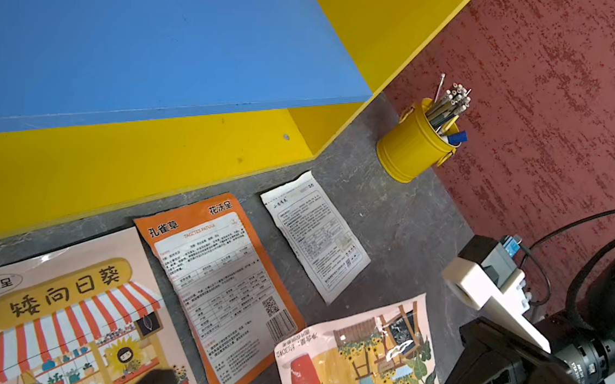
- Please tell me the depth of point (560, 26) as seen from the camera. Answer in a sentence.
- The depth of point (560, 26) is 0.574 m.
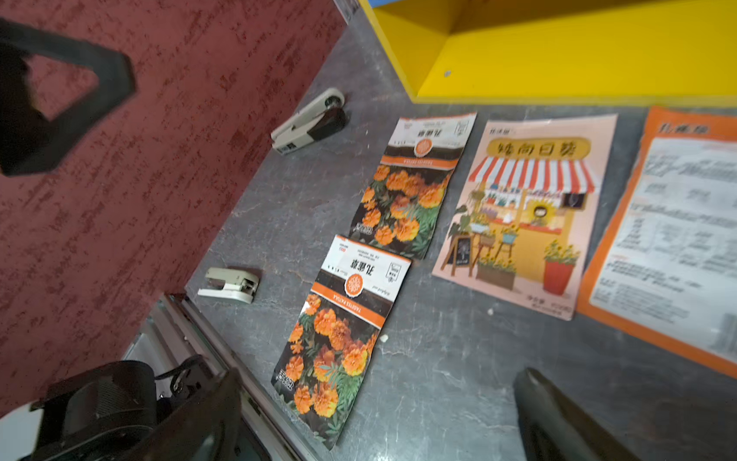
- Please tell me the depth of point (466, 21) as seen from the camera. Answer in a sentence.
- The depth of point (466, 21) is 0.401 m.
